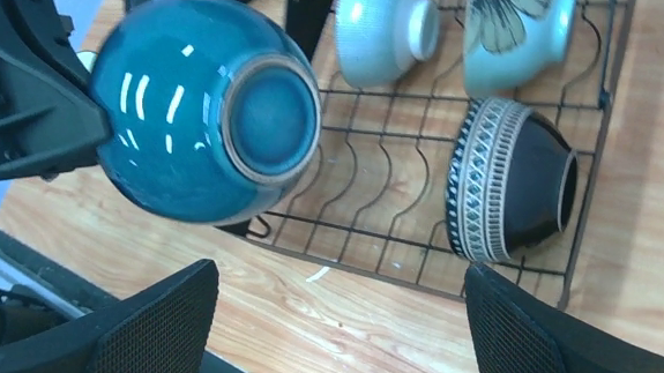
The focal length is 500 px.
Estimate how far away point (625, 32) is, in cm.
39.1
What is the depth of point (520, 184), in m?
0.285
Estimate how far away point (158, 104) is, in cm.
21.6
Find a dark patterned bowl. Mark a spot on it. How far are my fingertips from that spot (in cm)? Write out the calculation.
Where the fingertips would meet: pixel (339, 271), depth ≈ 14.9 cm
Dark patterned bowl: pixel (510, 179), depth ≈ 28.4 cm
Ahead = object depth - fingertip depth = 28.4 - 14.9 = 13.5 cm
Right of the fingertips ≈ 9.3 cm
Down from the fingertips ≈ -3.5 cm
Distance = sqrt(ahead^2 + right^2 + down^2) = sqrt(13.5^2 + 9.3^2 + (-3.5)^2) = 16.8 cm
